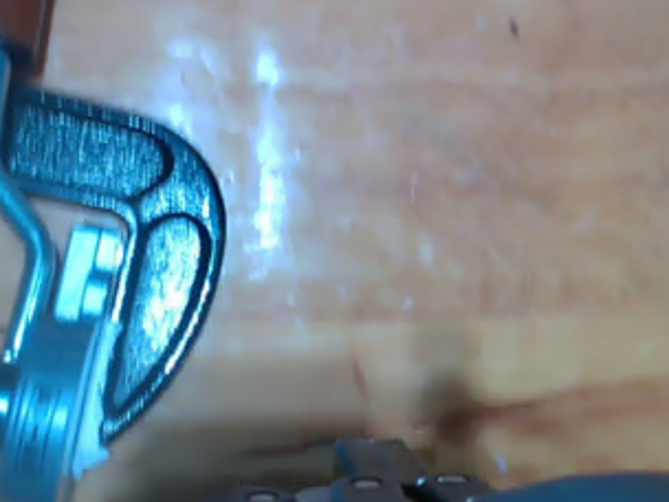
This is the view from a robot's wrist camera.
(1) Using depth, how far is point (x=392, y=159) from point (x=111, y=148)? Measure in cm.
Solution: 12.5 cm.
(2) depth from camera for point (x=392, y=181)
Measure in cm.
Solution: 44.7 cm.
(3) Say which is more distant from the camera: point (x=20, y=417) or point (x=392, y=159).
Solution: Point (x=392, y=159).
